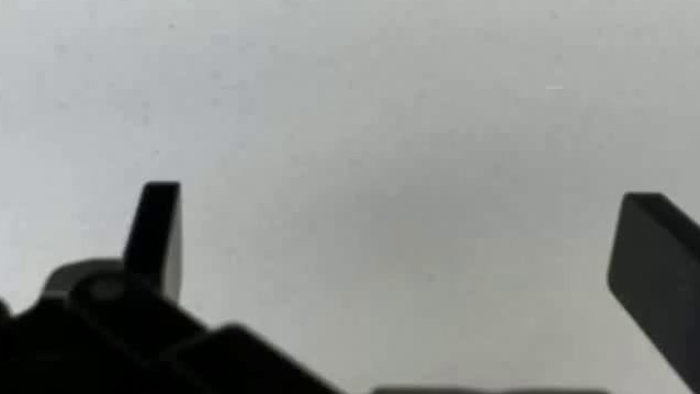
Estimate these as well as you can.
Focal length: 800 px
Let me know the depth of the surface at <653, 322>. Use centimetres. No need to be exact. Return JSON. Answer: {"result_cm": 16}
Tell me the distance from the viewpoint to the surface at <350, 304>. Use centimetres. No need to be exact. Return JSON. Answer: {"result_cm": 43}
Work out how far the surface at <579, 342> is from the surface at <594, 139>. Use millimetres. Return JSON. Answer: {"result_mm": 129}
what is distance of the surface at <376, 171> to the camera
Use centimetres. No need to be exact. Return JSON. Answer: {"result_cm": 40}
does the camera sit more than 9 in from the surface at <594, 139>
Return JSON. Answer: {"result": true}
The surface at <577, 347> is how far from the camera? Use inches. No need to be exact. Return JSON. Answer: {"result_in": 19}
